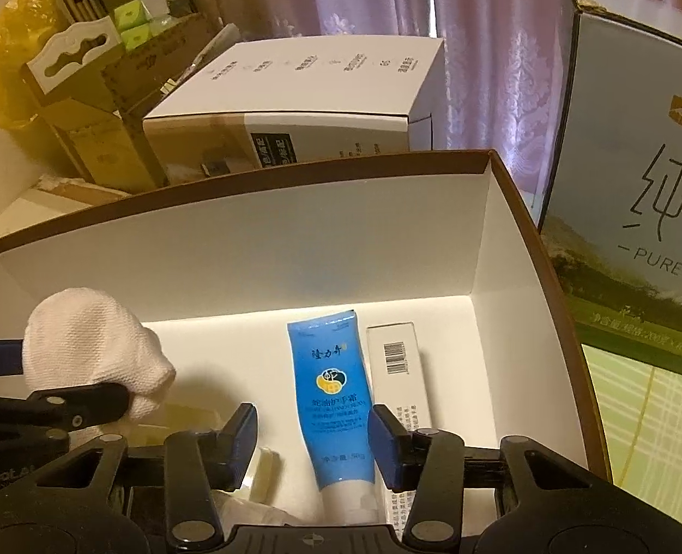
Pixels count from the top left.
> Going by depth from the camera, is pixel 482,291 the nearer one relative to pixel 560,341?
no
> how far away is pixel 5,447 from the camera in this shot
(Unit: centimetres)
8.0 cm
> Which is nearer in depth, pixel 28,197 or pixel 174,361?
pixel 174,361
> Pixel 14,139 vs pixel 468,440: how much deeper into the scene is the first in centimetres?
81.9 cm
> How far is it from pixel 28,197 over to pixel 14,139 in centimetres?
22.7 cm
